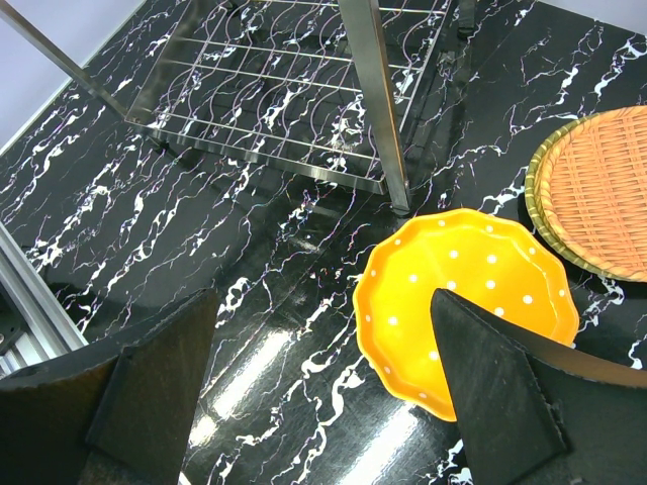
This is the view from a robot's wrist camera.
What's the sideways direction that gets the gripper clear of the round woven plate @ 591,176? left
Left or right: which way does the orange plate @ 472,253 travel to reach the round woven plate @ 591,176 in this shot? right
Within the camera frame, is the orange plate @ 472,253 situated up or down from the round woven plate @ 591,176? down
